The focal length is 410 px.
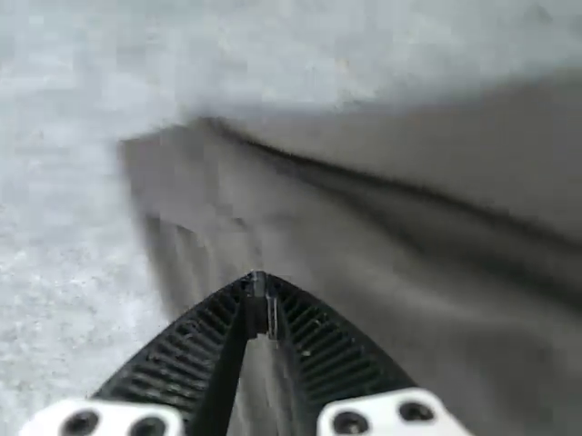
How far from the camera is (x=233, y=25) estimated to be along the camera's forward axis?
0.134 meters

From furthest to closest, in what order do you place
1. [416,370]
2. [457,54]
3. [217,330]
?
[416,370] > [457,54] > [217,330]

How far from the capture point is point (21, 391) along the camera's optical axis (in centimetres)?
17.5

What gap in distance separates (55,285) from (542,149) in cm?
18.2

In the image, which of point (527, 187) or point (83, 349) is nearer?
point (527, 187)

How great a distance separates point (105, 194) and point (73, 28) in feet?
0.184

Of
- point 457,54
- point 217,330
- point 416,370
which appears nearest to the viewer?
point 217,330

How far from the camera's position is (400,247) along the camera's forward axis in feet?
0.479

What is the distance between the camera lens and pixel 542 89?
133 millimetres

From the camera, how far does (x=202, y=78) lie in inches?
5.44

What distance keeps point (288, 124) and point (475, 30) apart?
0.213ft

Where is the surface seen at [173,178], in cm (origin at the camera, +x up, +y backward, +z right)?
(1.3, -14.7, -3.8)

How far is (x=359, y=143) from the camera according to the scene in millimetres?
140

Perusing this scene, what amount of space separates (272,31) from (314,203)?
0.059m

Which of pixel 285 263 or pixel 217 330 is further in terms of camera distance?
pixel 285 263

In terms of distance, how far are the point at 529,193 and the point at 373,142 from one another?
5.6 centimetres

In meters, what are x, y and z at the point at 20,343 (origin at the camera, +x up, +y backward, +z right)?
(-0.052, -0.168, -0.106)

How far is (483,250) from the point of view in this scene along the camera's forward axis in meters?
0.144

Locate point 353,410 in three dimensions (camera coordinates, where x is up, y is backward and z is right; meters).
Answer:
(-0.035, -0.075, 0.013)

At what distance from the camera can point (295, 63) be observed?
0.135m

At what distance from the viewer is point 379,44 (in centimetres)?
13.2

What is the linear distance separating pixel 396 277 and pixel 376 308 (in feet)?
0.044
